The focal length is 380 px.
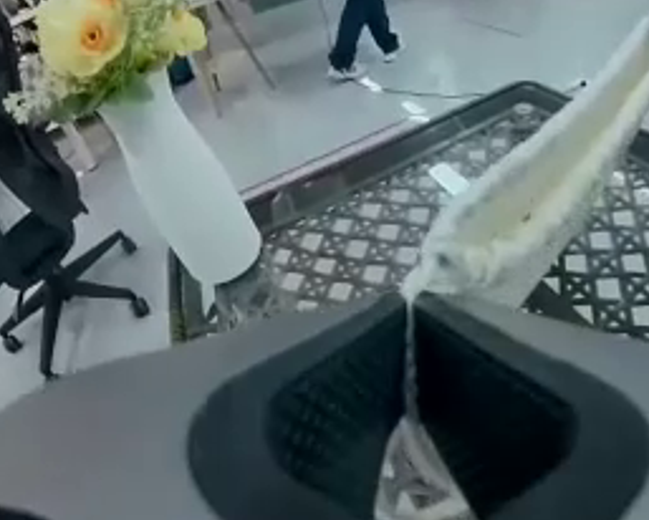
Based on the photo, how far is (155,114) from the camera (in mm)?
316

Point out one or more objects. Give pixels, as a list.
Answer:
- thin drawstring (412, 334)
- bunched bag (551, 162)

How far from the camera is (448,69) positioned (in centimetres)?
203.4

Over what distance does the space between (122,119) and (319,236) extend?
254 millimetres

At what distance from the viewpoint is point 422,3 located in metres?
3.078

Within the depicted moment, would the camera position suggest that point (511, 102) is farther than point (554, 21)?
No

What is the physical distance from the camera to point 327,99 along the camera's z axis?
217.6 centimetres

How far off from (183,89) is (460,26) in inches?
93.69

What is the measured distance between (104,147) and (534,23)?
129.94 inches

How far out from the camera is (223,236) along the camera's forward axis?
420mm

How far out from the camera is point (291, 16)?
127.80 inches

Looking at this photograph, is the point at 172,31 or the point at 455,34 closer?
the point at 172,31

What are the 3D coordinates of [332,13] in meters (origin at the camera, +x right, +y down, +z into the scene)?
(-0.008, -2.430, 3.294)

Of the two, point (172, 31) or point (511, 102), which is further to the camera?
point (511, 102)

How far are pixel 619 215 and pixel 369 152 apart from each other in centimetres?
34.3

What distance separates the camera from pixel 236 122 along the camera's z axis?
2.274 m

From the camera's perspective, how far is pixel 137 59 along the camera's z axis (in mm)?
266

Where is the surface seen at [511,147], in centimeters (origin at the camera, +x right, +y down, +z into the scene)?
(25.2, -14.0, 46.0)
